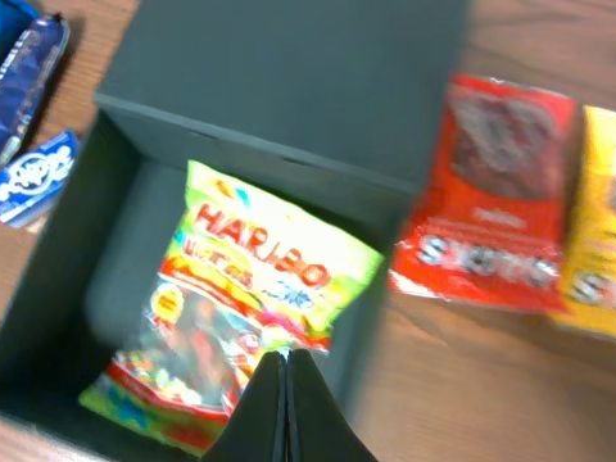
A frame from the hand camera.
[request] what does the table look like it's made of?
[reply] it looks like it's made of wood.
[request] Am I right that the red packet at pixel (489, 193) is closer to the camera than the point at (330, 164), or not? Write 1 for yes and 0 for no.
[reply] 0
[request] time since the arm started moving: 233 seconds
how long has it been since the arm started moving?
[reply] 233 seconds
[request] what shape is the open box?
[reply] rectangular
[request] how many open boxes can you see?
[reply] there's just one open box.
